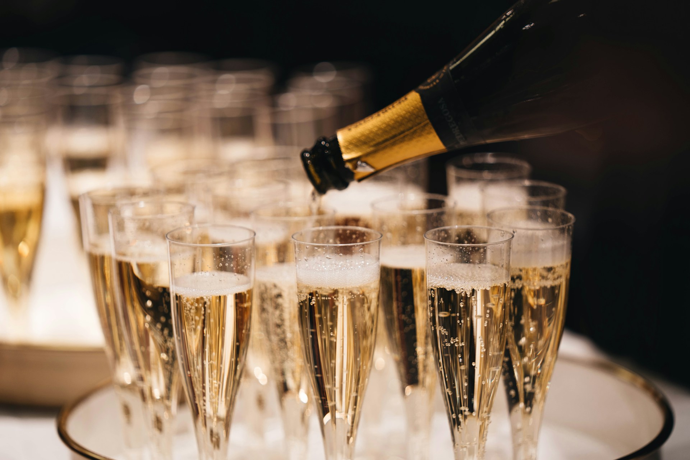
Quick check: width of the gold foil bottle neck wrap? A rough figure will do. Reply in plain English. It's about 3 centimetres across.
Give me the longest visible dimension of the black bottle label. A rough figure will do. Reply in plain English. 5 centimetres or so.
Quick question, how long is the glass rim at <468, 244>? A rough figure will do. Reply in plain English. That's around 5 centimetres.
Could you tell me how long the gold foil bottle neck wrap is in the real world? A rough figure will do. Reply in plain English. 6 centimetres.
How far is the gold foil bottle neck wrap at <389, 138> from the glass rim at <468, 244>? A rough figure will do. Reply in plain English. Roughly 10 centimetres.
